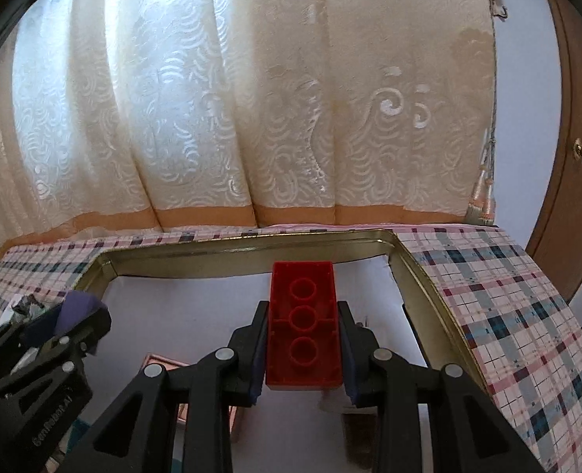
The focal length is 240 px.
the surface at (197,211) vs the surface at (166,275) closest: The surface at (166,275).
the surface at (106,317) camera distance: 11.9 cm.
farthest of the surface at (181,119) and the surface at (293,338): The surface at (181,119).
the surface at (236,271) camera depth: 21.5 cm.
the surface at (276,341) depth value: 9.7 cm.
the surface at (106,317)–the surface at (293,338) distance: 12.6 cm.
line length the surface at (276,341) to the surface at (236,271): 12.7 cm.
